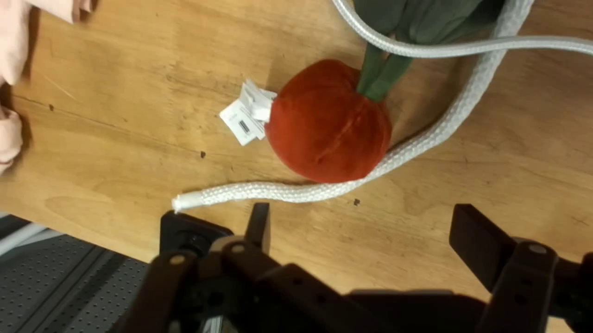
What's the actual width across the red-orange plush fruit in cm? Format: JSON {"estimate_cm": 6.3}
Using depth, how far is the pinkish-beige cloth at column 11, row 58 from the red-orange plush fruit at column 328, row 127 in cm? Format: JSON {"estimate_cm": 28.5}
